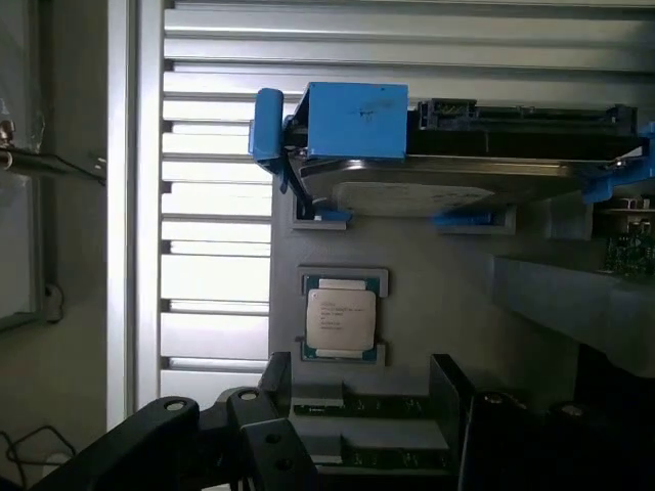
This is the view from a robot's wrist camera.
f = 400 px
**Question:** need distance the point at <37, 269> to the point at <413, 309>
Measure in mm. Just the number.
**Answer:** 1103

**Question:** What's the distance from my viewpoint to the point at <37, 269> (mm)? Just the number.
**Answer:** 1022

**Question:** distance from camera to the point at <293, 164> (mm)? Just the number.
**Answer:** 129

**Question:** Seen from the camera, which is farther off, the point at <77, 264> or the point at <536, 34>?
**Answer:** point at <77, 264>

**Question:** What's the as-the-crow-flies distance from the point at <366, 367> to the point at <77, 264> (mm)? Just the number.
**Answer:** 1117

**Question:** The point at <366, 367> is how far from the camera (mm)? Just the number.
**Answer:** 262

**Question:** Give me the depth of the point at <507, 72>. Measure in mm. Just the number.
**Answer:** 259

